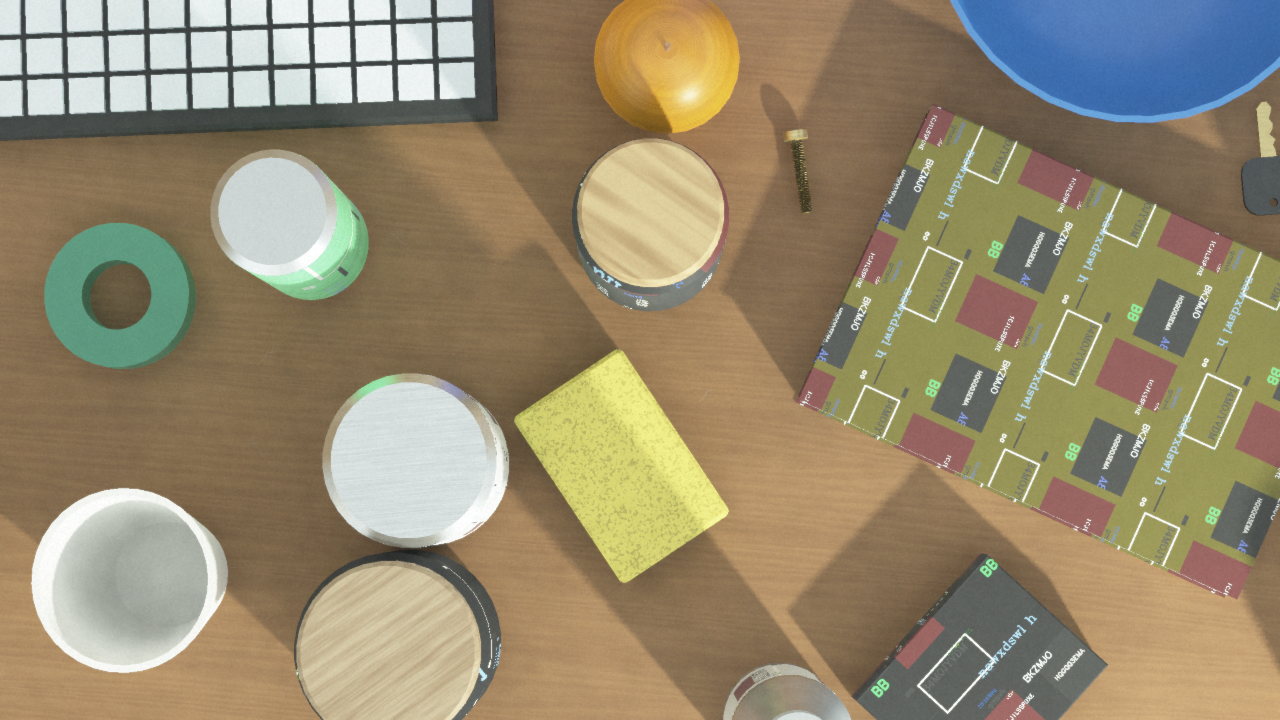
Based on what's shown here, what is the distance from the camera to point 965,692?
1.193m

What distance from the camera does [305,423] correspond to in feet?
4.022

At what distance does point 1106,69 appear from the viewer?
1221mm

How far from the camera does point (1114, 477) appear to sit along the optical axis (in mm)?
1196

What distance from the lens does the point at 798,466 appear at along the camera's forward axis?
1224 millimetres

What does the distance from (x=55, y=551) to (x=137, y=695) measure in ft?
0.384

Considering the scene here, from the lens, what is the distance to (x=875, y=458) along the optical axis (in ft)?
4.018

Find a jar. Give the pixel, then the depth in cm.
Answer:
(650, 223), 111.1 cm

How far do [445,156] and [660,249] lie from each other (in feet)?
0.543

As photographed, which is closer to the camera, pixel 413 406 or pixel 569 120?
pixel 413 406

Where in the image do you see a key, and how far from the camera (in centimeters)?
(1262, 170), 122.9 centimeters

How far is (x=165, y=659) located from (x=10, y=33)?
1.019 feet

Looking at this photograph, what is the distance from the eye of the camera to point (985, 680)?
1.193 meters

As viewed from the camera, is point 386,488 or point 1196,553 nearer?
point 386,488

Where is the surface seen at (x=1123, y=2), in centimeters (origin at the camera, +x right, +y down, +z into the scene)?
(22.6, -16.7, 123.3)

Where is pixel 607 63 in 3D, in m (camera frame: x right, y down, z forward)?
(-0.015, -0.133, 1.186)

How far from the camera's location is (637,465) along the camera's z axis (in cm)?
119.6

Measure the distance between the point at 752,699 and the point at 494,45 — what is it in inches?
13.12
